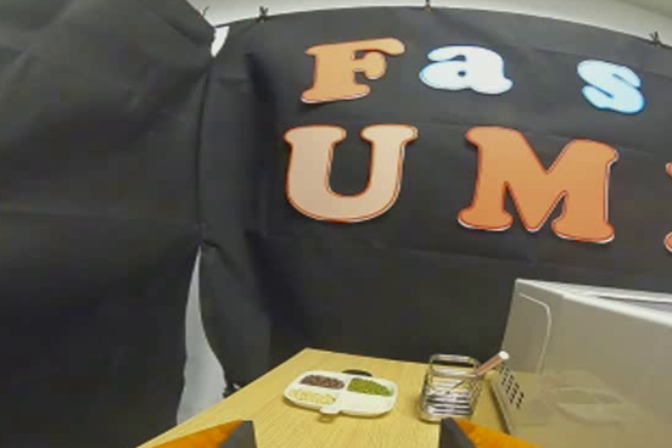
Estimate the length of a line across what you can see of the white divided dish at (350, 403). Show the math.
Actual size ≈ 18.6 cm
Opposite edges: (285, 389), (397, 398)
Size in pixels = √((397 − 285)² + (398 − 389)²) = 112 px
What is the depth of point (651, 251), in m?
0.747
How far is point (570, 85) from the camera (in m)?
0.763
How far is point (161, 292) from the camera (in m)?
0.930
